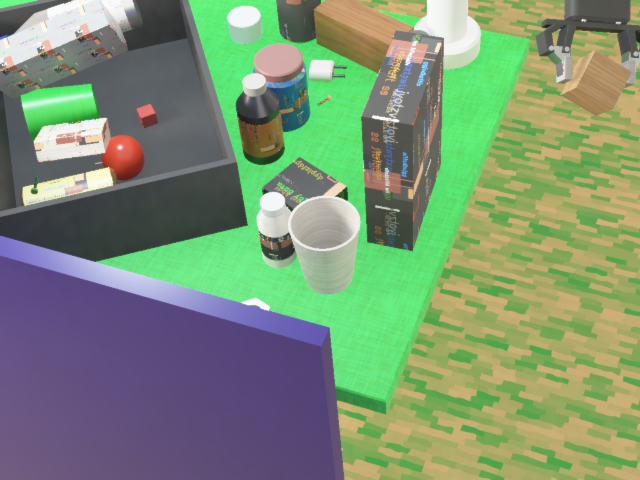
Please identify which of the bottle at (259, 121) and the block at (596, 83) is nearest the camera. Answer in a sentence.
The block is closer.
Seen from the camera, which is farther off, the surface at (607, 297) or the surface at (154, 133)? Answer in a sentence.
The surface at (607, 297) is further.
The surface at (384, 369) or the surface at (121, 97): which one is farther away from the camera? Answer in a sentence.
The farther one is the surface at (121, 97).
